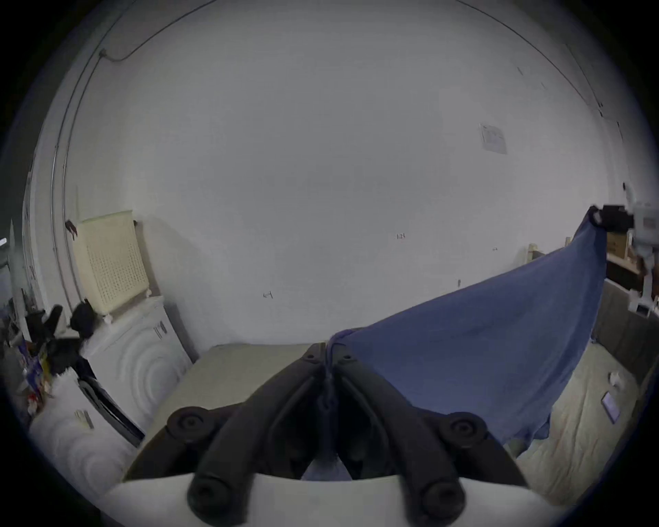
The point at (307,296) lies at roughly eighty-nine centimetres from the camera.
Between the point at (184,181) and the point at (224,347), the lens is nearest to the point at (184,181).
From where the picture was taken, the point at (347,178) is about seventy-five centimetres away.
